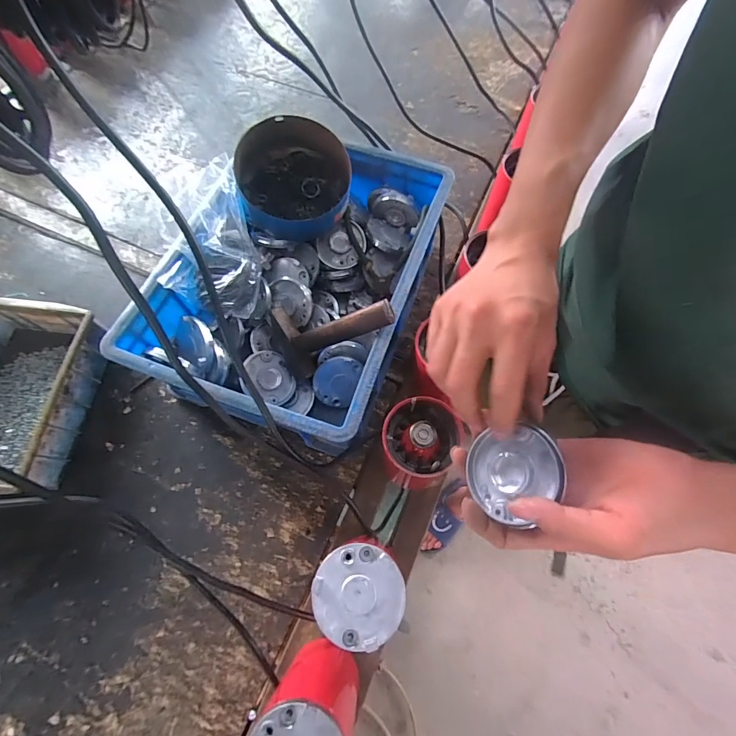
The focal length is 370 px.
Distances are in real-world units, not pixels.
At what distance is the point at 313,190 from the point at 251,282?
15.4 cm

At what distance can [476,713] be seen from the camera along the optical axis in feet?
3.464

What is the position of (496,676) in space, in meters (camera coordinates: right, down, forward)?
(0.370, 0.890, 1.078)

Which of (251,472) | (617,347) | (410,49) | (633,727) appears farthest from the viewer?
(633,727)

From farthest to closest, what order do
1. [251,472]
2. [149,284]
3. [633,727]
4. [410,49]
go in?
[633,727] → [410,49] → [251,472] → [149,284]

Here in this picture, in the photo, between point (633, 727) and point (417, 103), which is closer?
point (417, 103)

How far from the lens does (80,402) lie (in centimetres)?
51.5

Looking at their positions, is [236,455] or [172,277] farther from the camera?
[236,455]

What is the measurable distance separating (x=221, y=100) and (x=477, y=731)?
67.27 inches

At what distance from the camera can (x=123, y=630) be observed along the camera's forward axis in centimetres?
44.2

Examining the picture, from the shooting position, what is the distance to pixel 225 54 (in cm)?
83.6

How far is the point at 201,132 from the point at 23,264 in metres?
0.404

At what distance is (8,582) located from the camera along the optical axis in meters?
0.460

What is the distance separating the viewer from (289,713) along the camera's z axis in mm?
280

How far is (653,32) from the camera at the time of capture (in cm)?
28.8

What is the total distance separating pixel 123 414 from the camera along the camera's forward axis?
53.4 centimetres

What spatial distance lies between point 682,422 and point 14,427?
77.1 cm

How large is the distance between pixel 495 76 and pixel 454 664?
1.518m

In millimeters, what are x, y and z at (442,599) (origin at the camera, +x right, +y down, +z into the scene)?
(227, 703, 1132)

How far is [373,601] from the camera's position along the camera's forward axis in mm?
302

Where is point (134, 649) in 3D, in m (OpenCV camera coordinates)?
(-0.272, 0.328, 0.435)

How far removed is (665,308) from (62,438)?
0.666m

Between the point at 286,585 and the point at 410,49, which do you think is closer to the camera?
the point at 286,585
